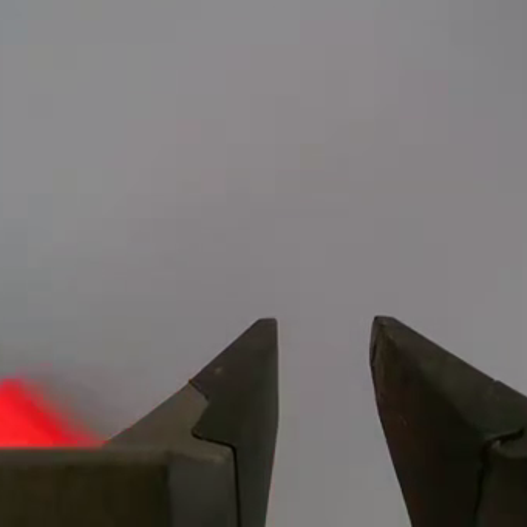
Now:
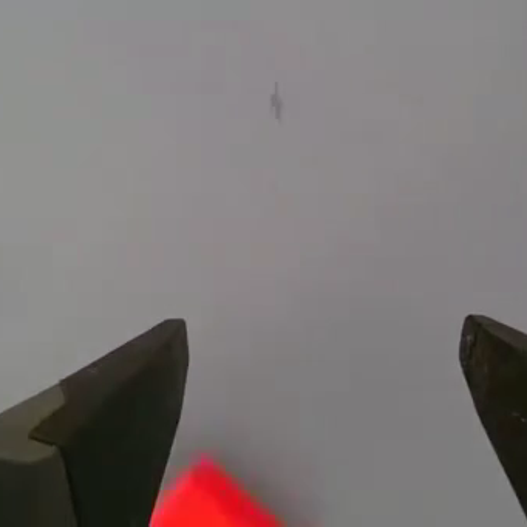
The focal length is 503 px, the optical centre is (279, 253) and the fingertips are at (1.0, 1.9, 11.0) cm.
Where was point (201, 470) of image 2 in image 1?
[11, 389]
